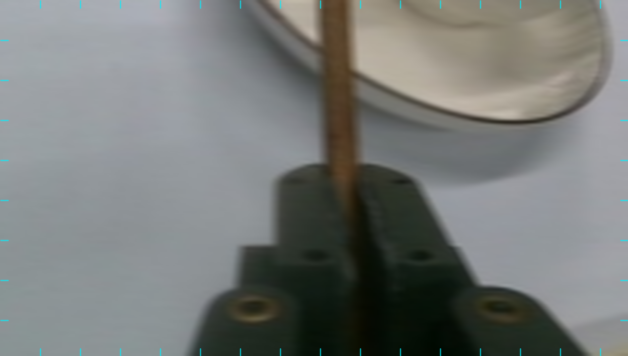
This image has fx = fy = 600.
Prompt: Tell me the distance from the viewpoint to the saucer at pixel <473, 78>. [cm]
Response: About 25.5 cm from the camera.

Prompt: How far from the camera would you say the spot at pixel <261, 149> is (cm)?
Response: Somewhere near 20.6 cm.

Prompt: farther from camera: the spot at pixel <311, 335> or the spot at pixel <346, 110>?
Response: My answer is the spot at pixel <346, 110>.

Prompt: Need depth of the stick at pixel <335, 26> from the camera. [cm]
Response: I'd say 11.7 cm.

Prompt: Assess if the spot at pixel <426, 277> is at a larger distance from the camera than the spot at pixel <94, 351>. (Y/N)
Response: N

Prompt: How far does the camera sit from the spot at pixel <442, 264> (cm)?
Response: Close to 7.6 cm.

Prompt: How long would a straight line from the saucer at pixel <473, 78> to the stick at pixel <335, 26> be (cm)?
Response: The distance is about 15.2 cm.

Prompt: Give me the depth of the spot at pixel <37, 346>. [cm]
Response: The camera is 14.8 cm from the spot at pixel <37, 346>.

